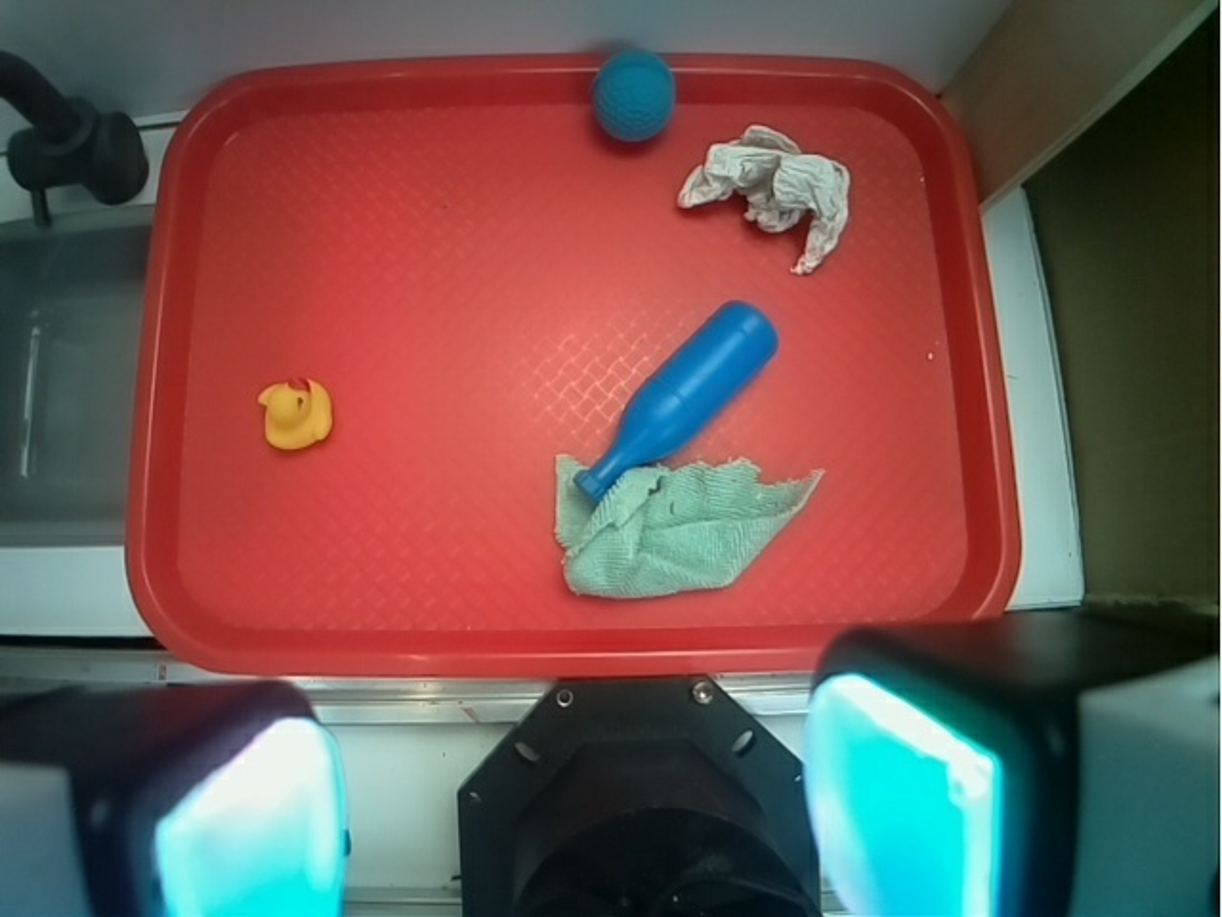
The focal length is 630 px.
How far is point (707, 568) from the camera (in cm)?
28.6
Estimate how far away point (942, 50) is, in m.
0.306
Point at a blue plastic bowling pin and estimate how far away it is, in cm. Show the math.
Location: (682, 396)
Endpoints: (586, 494), (764, 316)
Size in pixels = sqrt((764 - 586)^2 + (494 - 316)^2) = 252 px
Actual size: about 11.4 cm
Distance from the camera = focal length * actual size / size in pixels = 630 * 11.4 / 252 = 28.5 cm
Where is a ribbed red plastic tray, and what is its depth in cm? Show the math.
Location: (480, 230)
Endpoints: (140, 371), (997, 362)
Size in pixels = sqrt((997 - 140)^2 + (371 - 362)^2) = 857 px
Actual size: about 41.9 cm
Distance from the camera = focal length * actual size / size in pixels = 630 * 41.9 / 857 = 30.8 cm
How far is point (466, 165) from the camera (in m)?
0.318
